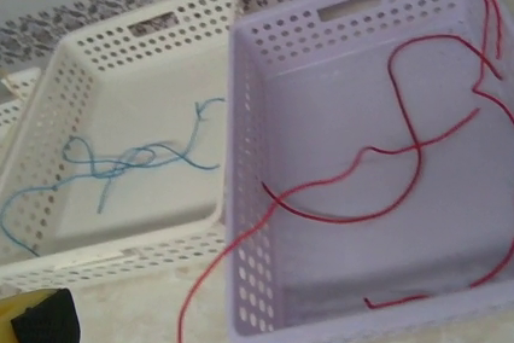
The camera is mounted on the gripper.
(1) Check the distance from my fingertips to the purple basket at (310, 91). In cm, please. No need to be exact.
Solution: 44
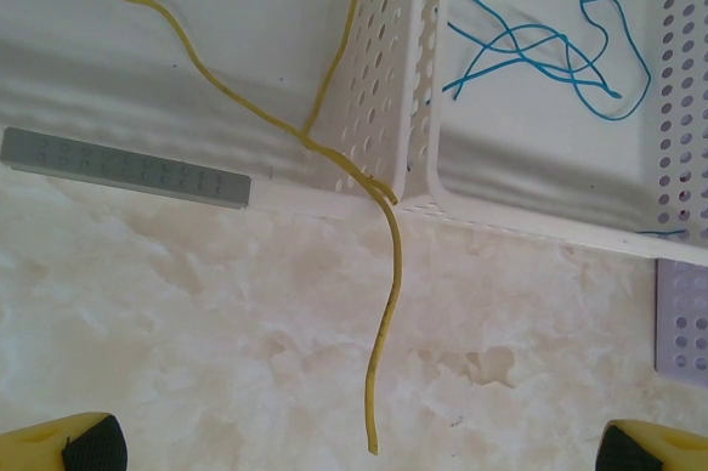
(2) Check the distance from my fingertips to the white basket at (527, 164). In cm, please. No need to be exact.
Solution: 29
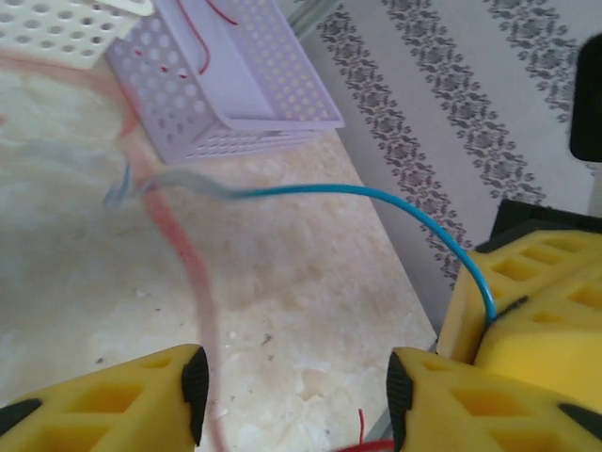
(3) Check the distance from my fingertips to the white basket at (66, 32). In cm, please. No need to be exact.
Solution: 28
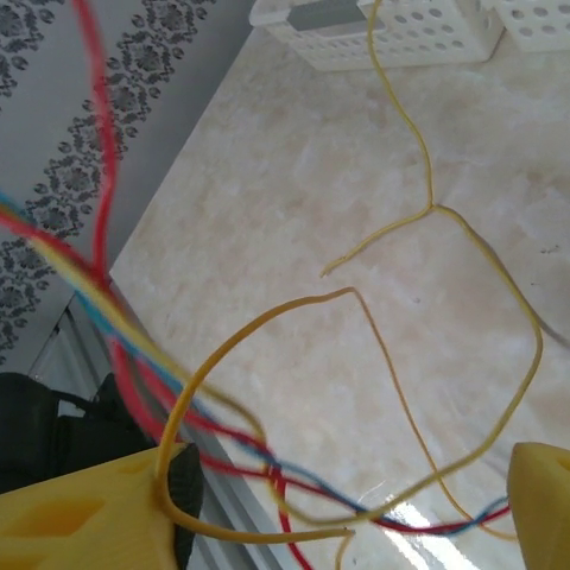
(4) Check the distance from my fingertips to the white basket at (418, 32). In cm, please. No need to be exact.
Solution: 31
